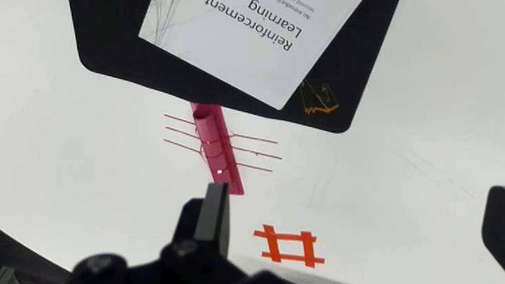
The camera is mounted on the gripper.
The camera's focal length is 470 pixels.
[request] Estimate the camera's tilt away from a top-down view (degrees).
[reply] 48
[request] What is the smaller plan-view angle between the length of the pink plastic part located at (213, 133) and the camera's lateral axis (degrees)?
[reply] 77
